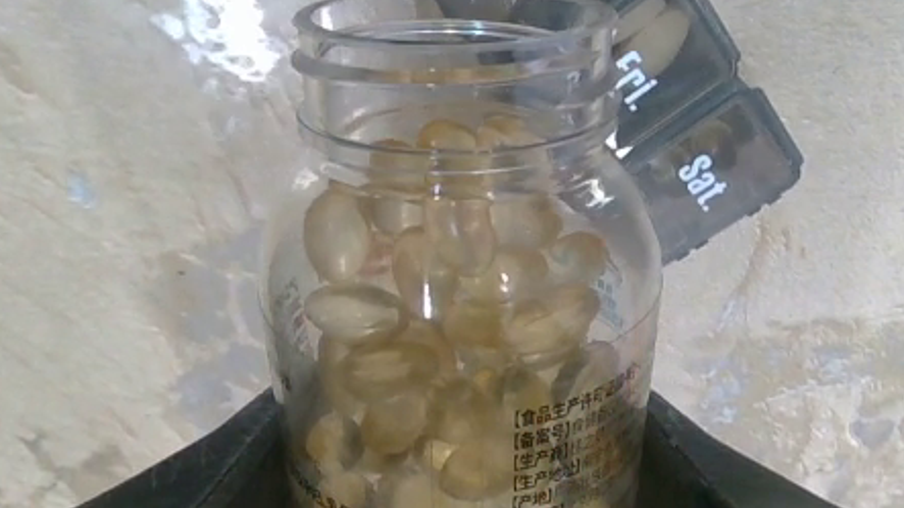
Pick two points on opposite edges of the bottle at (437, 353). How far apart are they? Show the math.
True size ≈ 4.7 cm
Opposite edges: (270, 353), (651, 353)
Size in the image = 651 - 270 = 381 px
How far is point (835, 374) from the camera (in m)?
0.231
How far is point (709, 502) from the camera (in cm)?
8.6
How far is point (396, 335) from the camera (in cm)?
8.5
